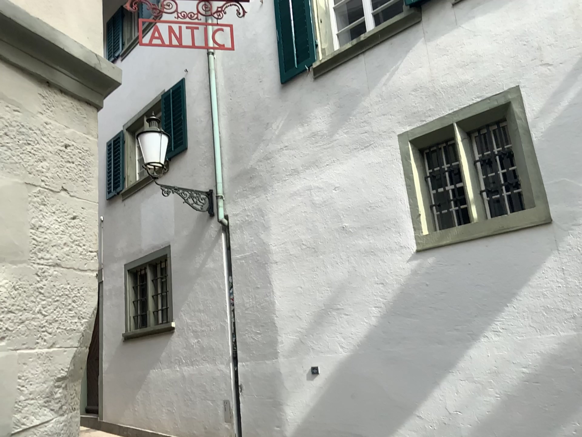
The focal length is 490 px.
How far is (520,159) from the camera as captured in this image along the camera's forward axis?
4402 millimetres

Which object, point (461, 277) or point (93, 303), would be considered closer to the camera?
point (93, 303)

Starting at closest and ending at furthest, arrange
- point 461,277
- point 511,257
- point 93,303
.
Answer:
point 93,303, point 511,257, point 461,277

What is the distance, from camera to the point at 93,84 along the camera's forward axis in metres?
2.11

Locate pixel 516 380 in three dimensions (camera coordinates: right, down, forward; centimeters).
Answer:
(197, 138, 416)

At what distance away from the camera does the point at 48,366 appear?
1.69 meters

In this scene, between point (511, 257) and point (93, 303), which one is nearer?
point (93, 303)

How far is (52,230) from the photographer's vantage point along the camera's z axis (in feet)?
5.96

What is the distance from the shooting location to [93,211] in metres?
2.01

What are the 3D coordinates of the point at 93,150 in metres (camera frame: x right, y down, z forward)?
(-0.83, -0.29, 2.09)

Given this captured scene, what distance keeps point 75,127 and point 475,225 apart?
147 inches

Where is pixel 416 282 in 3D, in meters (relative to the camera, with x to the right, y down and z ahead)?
(1.32, 0.65, 4.95)

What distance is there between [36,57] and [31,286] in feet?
2.90

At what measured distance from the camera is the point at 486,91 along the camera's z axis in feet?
15.4

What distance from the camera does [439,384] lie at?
4.63m

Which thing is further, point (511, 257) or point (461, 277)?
point (461, 277)

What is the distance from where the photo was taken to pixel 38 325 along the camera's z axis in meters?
1.70

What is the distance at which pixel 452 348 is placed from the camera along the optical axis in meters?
4.58

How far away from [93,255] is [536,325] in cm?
369

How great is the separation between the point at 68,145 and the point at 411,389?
4.07 meters

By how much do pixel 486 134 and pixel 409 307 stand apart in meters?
1.86

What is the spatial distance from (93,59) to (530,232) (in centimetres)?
376

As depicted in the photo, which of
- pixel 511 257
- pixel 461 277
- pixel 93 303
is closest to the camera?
pixel 93 303
